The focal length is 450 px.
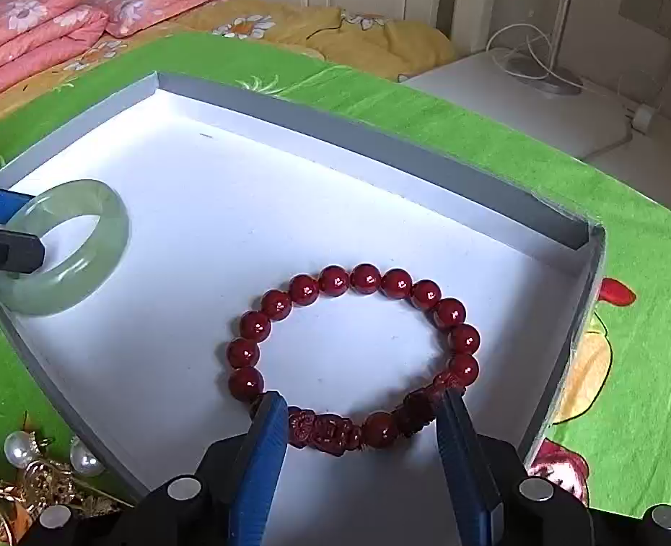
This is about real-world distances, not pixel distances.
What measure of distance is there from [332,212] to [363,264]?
39mm

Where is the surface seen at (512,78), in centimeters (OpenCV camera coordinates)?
(31.1, -35.5, 70.2)

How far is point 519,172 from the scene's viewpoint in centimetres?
23.5

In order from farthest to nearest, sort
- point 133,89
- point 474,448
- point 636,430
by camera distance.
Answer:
1. point 133,89
2. point 636,430
3. point 474,448

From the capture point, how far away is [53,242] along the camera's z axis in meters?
0.194

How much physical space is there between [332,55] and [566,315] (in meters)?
0.758

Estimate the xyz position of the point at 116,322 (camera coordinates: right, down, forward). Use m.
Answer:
(-0.089, 0.019, 0.164)

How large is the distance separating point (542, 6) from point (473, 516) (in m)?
0.947

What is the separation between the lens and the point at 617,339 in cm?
15.7

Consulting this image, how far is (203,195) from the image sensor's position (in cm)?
21.4

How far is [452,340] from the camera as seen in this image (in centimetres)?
15.3

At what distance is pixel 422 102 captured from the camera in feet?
0.954

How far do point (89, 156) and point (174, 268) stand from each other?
0.426ft

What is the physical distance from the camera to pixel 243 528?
0.071m

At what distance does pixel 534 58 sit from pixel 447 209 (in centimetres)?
73.1

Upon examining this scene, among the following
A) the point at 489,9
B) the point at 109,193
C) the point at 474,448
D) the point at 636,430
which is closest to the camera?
the point at 474,448

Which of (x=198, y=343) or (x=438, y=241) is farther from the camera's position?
(x=438, y=241)

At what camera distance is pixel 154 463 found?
0.418 feet

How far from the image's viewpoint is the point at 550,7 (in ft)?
2.285

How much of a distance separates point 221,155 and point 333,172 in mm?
65

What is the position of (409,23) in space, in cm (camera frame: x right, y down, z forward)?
(15.4, -55.6, 87.0)

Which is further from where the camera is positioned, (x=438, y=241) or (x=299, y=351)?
(x=438, y=241)

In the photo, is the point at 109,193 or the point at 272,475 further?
the point at 109,193
